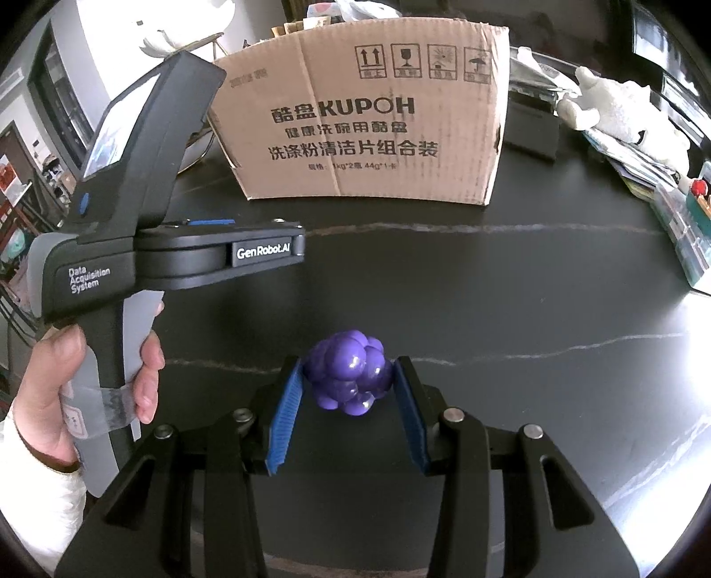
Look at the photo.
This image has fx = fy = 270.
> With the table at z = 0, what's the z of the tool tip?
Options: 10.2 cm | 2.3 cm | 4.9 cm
2.3 cm
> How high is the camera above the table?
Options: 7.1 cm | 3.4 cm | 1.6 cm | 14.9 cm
14.9 cm
